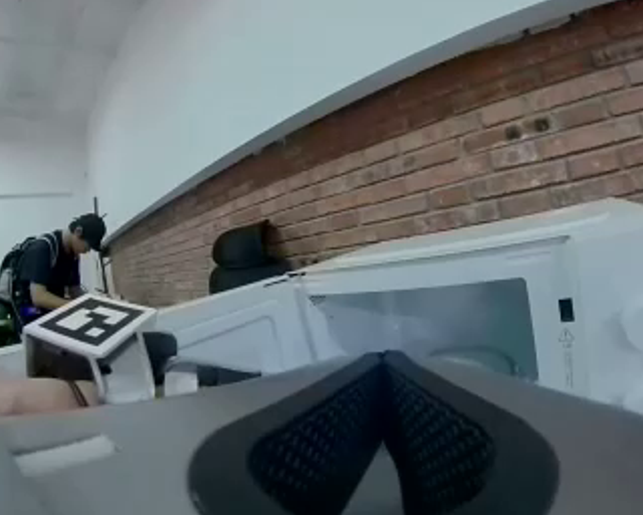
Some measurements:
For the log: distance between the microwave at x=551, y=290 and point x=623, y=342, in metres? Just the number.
0.076
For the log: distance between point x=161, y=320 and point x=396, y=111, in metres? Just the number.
0.775
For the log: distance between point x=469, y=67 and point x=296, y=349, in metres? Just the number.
0.754
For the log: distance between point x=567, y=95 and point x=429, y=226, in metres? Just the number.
0.494
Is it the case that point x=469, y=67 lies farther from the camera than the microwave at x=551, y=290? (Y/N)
Y
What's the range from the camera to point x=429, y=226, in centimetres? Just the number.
80.0
